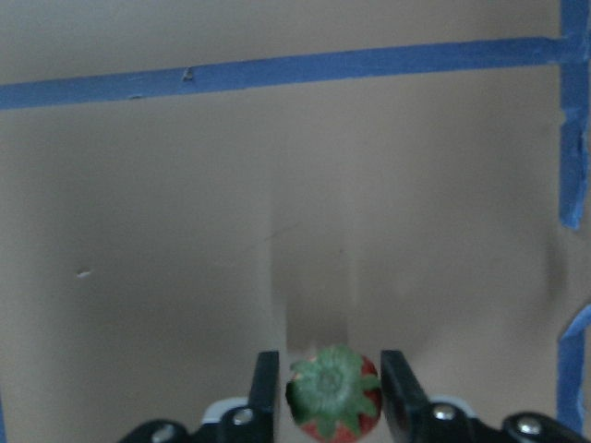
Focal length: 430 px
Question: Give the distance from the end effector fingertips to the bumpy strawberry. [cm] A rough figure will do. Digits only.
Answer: 2

